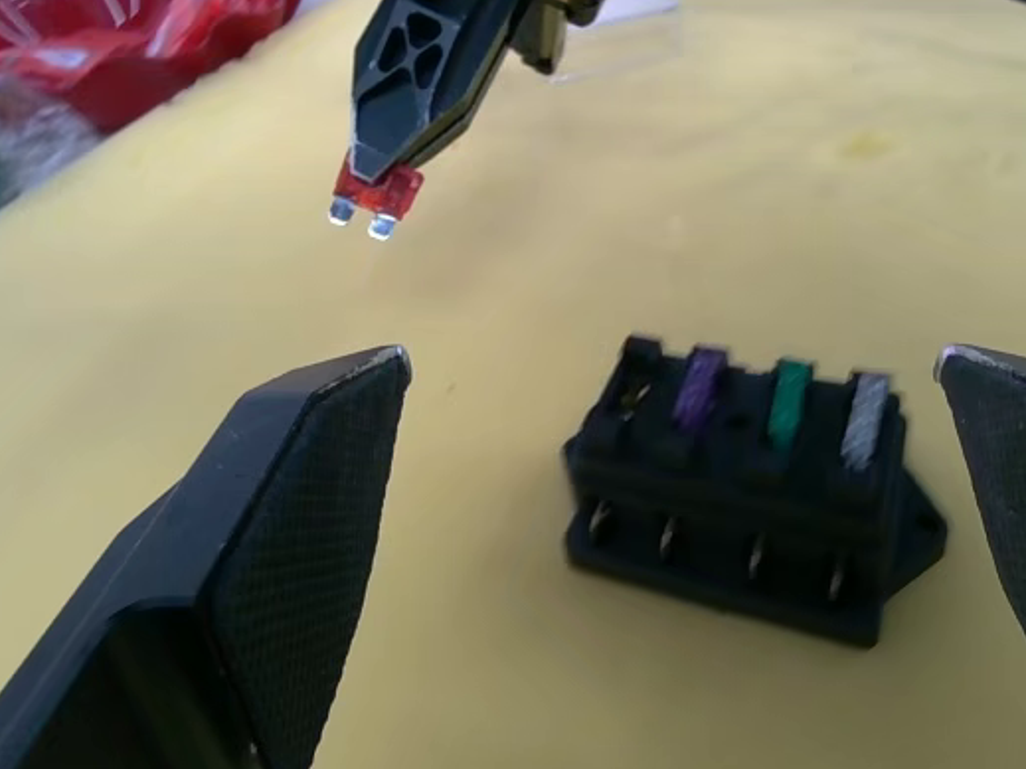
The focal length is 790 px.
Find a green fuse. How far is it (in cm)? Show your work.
Position in the image: (793, 378)
Opposite edges: (781, 452), (795, 362)
Span in pixels = sqrt((795 - 781)**2 + (452 - 362)**2) = 91 px
Real span ~ 1.8 cm
Depth = focal length * real span / span in pixels = 790 * 1.8 / 91 = 15.6 cm
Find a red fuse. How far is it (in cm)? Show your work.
Position in the image: (390, 196)
Opposite edges: (336, 182), (408, 208)
Span in pixels = sqrt((408 - 336)**2 + (208 - 182)**2) = 77 px
Real span ~ 1.8 cm
Depth = focal length * real span / span in pixels = 790 * 1.8 / 77 = 18.5 cm
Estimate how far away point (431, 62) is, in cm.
18.8
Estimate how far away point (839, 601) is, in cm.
15.2
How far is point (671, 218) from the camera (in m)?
0.266
